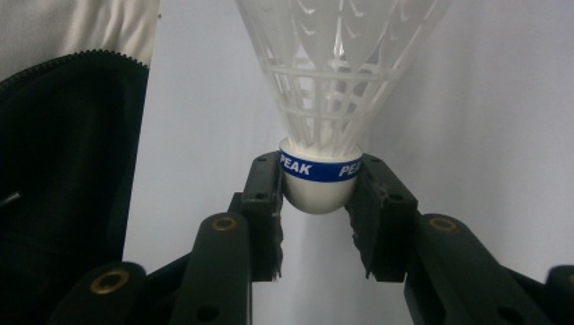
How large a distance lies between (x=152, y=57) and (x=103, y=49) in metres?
0.043

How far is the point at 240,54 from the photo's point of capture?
0.586 feet

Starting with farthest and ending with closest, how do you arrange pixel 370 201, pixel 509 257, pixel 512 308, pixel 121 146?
pixel 121 146, pixel 509 257, pixel 370 201, pixel 512 308

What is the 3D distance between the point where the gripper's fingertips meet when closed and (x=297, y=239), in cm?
7.1

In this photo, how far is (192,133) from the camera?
0.586 feet

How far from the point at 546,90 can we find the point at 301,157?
0.596ft

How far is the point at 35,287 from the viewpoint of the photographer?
17.0 cm

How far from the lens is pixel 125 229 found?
7.54 inches

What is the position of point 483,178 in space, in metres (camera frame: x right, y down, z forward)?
(0.113, 0.009, 0.168)

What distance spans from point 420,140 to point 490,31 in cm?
7.6

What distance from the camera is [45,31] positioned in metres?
0.177

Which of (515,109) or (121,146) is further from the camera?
(121,146)

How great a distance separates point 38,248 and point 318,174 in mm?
190

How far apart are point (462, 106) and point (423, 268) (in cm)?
14.0

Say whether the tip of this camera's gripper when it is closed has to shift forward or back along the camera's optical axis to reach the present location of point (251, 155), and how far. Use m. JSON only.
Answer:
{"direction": "forward", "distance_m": 0.063}

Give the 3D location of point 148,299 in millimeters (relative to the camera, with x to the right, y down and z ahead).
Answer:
(-27, 26, 56)

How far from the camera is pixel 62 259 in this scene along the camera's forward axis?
0.581 ft

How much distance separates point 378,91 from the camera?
0.063 metres

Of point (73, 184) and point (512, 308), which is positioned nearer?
point (512, 308)

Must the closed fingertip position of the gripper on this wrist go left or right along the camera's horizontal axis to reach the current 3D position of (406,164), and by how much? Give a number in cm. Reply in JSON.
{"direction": "right", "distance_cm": 6.1}

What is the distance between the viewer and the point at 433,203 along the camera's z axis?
0.169 metres

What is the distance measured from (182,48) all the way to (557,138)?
0.744 feet

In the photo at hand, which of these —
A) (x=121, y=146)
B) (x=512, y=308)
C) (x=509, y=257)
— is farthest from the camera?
(x=121, y=146)

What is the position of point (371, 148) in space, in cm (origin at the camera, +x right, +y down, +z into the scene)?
(5.0, -0.8, 17.2)

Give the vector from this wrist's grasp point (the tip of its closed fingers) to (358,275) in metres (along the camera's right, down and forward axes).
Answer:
(0.032, 0.059, 0.057)

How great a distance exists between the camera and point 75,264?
0.182m

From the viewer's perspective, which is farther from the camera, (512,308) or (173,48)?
(173,48)
